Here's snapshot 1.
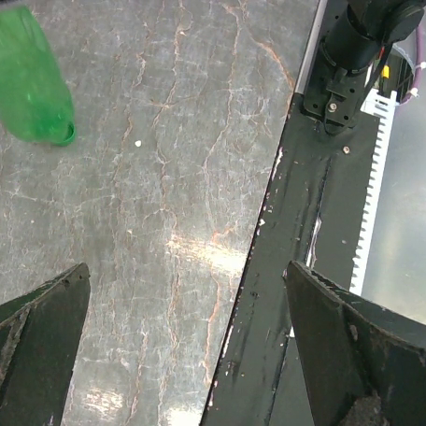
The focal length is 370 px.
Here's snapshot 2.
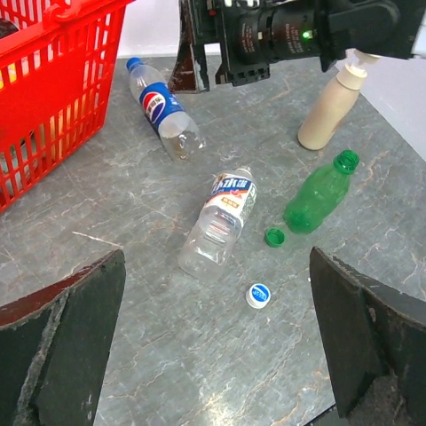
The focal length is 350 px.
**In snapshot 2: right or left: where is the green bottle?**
right

